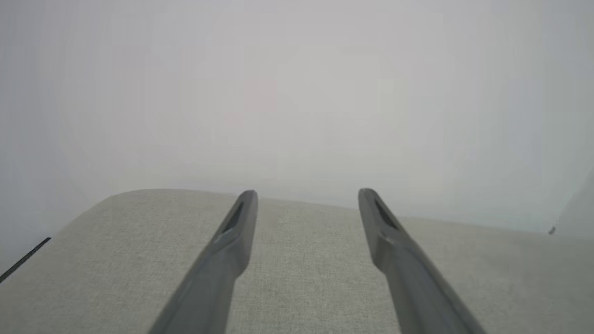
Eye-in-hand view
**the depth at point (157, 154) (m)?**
approximately 0.527 m

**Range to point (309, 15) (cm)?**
approximately 41.9 cm

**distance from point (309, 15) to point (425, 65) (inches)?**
approximately 9.5 in

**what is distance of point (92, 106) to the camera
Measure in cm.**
approximately 48.8 cm

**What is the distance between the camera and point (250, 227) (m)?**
approximately 0.092 m

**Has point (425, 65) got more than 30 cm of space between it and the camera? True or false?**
true

